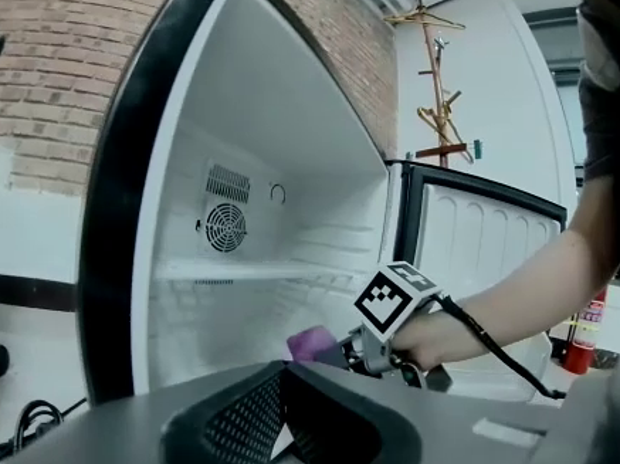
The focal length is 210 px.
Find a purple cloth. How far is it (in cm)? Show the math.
Pixel: (311, 342)
Opposite edges: (290, 353), (332, 335)
Size in pixels = sqrt((332 - 290)^2 + (353 - 335)^2) = 46 px
Actual size: about 7.8 cm
Depth = focal length * actual size / size in pixels = 210 * 7.8 / 46 = 35.6 cm
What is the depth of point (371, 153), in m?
0.299
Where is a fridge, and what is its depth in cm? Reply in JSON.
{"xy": [246, 203], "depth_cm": 38.3}
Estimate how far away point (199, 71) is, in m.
0.169
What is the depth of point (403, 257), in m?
0.339
